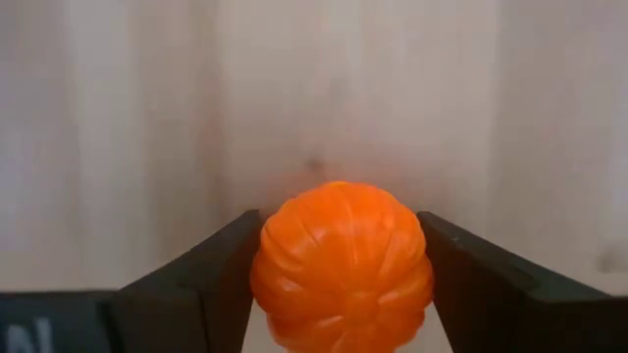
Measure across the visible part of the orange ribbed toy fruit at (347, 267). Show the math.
Actual size ≈ 4.7 cm
Opposite edges: (252, 267), (430, 267)
Size in the image = 430 - 252 = 178 px
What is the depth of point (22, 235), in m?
0.107
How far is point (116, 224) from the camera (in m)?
0.109
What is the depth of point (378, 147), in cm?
11.4
